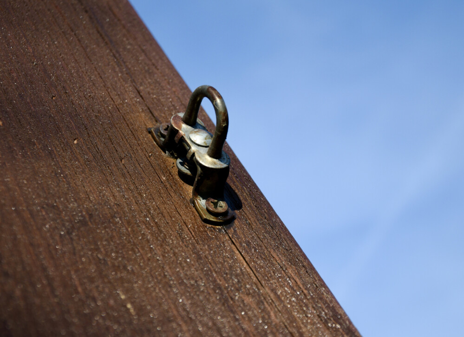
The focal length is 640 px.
Planning a pinch grasp on the rusty metal hardware located at (199,153): how wide is it (metres)? No need to be exact. Digits only.
Answer:
0.02
What would a ruler say the u-shaped metal loop located at (219,117) is, lengthwise (metres)? No need to be exact. Digits only.
Answer:
0.03
I'd like to know the distance between the u-shaped metal loop located at (219,117) and the rusty metal hardware located at (199,153). (Unit: metres) No need to be exact. Digits only.
Answer:
0.02
What's the depth to the u-shaped metal loop located at (219,117) (metres)? No need to be exact. Digits only.
Answer:
0.26
